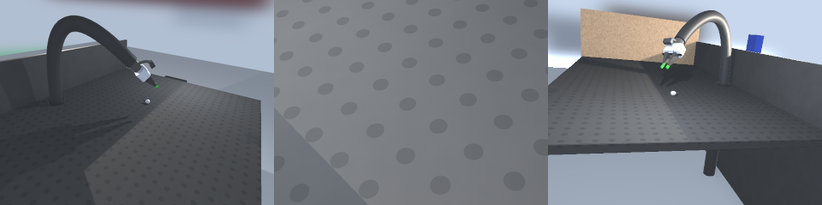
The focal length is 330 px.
Now determine: pixel [519, 167] or pixel [527, 61], which is farther from the camera? pixel [527, 61]
I'm checking: pixel [428, 161] further than 10cm from the camera? Yes
Report the depth value at pixel [342, 17]. Report lengths in cm. Leave out the unit. 44.8
Depth reading at pixel [376, 103], in cm? Leave out the unit. 33.9
How far off is pixel [342, 164] from whoever took this picture, in cm? Leave out the unit. 29.8
What's the depth to pixel [313, 204], in cm? Leave out the unit. 27.6
